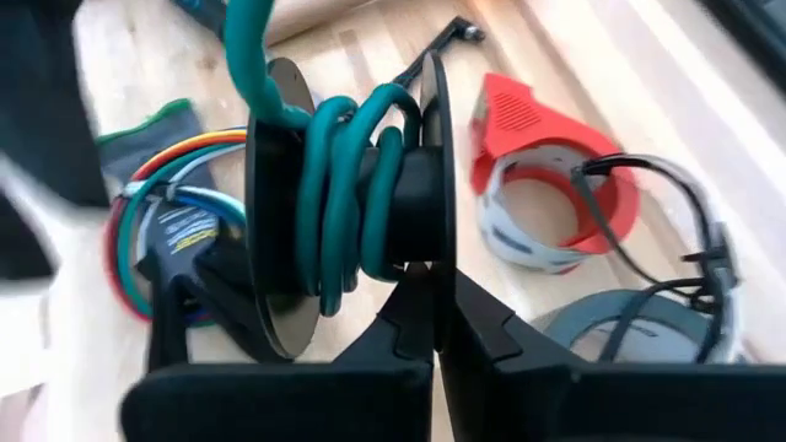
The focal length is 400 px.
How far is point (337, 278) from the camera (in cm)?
10.1
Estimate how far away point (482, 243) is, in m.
0.286
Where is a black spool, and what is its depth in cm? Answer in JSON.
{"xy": [421, 225], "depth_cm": 9.9}
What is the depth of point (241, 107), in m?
0.338
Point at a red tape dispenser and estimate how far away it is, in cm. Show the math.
Pixel: (531, 141)
Edges: (532, 267), (548, 108)
Span in the image = √((548 − 532)² + (267 − 108)²) = 160 px
Real span ≈ 10.1 cm
Distance from the camera = focal length × real span ÷ span in the image = 400 × 10.1 ÷ 160 = 25.2 cm
